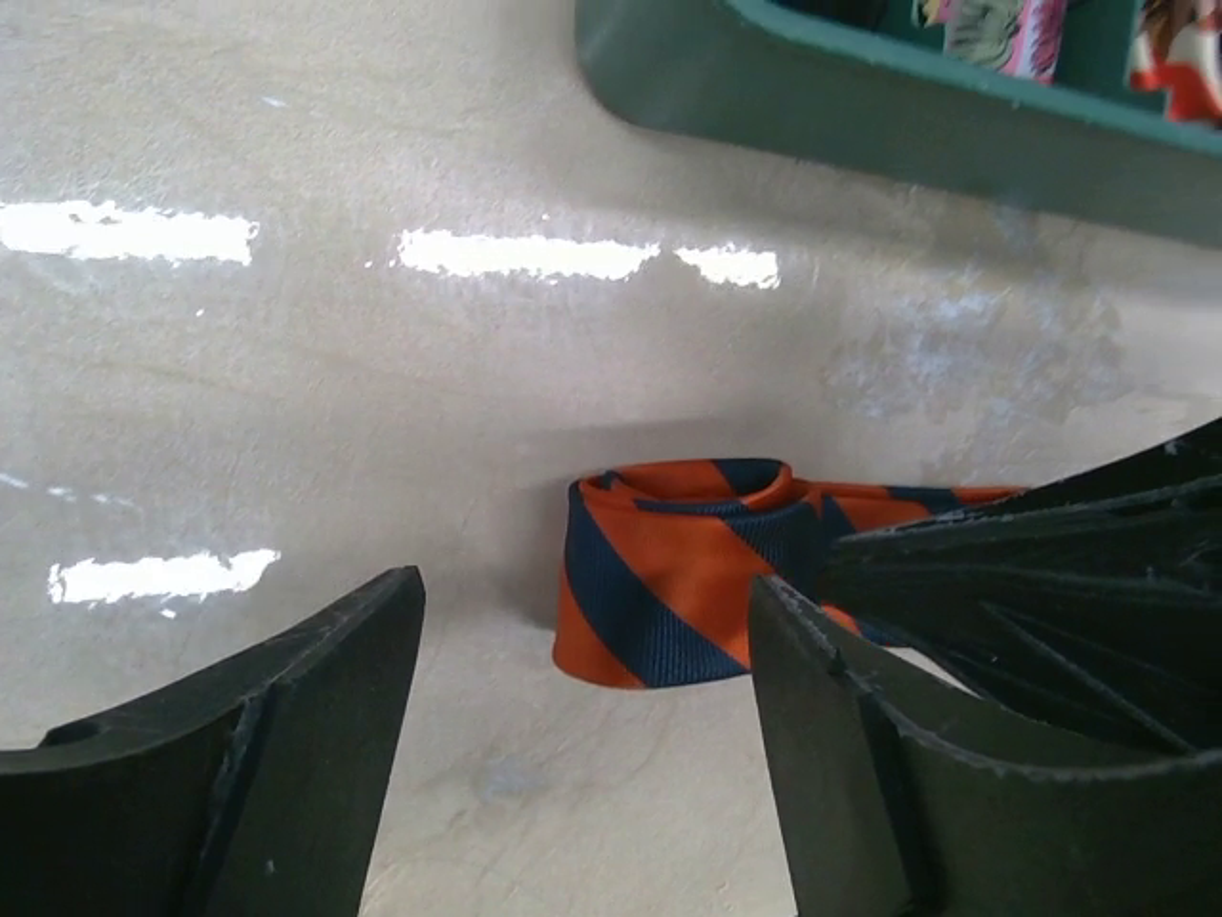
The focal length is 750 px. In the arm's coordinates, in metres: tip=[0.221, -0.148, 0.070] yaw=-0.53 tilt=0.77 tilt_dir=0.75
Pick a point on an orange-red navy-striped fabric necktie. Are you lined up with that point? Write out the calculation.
Orange-red navy-striped fabric necktie: at (669, 543)
Spot straight below the gripper: (530, 528)
Error right in the image ≈ 0.024 m
Error up in the image ≈ 0.004 m
Image right, in the arm's axes = (cos(yaw), sin(yaw)) = (cos(-0.53), sin(-0.53)) = (0.863, -0.506)
Image up, in the arm's axes = (-sin(yaw), cos(yaw)) = (0.506, 0.863)
Move = error right * image right + error up * image up = 0.024 * (0.863, -0.506) + 0.004 * (0.506, 0.863) = (0.023, -0.009) m
New position = tip + move = (0.221, -0.148) + (0.023, -0.009) = (0.244, -0.157) m
Distance to move = sqrt(0.023^2 + (-0.009)^2) = 0.025 m
Lined up (within 0.02 m)? 0.025 >= 0.02, so no
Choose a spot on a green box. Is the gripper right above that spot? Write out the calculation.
Green box: at (760, 75)
Spot straight below the gripper: (530, 528)
Error right in the image ≈ 0.036 m
Error up in the image ≈ 0.101 m
Image right, in the arm's axes = (cos(yaw), sin(yaw)) = (cos(-0.53), sin(-0.53)) = (0.863, -0.506)
Image up, in the arm's axes = (-sin(yaw), cos(yaw)) = (0.506, 0.863)
Move = error right * image right + error up * image up = 0.036 * (0.863, -0.506) + 0.101 * (0.506, 0.863) = (0.082, 0.069) m
New position = tip + move = (0.221, -0.148) + (0.082, 0.069) = (0.303, -0.079) m
Distance to move = sqrt(0.082^2 + 0.069^2) = 0.107 m
Lined up (within 0.02 m)? 0.107 >= 0.02, so no
